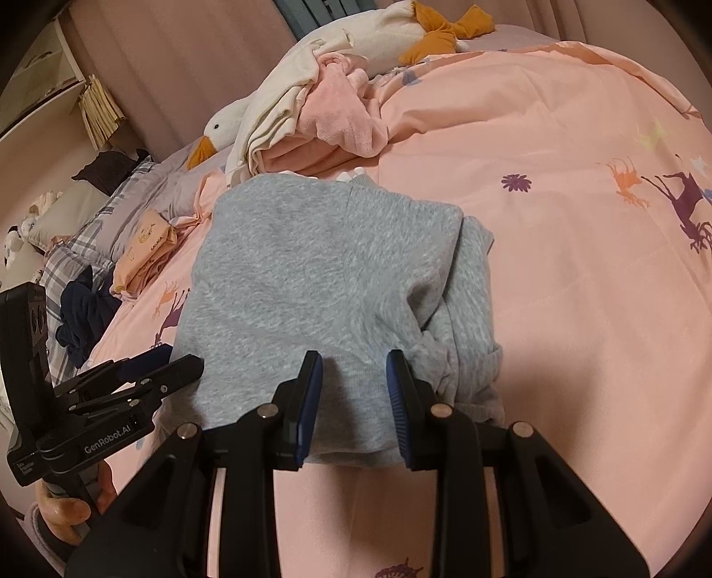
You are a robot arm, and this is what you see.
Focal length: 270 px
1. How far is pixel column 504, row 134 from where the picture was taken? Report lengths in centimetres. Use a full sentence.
The z-distance from the camera to pixel column 504, row 134 is 24.4 centimetres.
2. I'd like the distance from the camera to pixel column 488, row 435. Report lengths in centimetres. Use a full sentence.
In this image, the depth of pixel column 488, row 435 is roughly 6.7 centimetres.
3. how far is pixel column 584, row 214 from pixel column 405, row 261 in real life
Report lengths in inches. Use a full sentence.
The 3D distance between pixel column 405, row 261 and pixel column 584, row 214 comes to 5.8 inches.
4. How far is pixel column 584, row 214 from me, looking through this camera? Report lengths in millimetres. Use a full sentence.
Measured from the camera, pixel column 584, row 214 is 143 millimetres away.
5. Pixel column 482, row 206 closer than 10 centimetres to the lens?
Nope
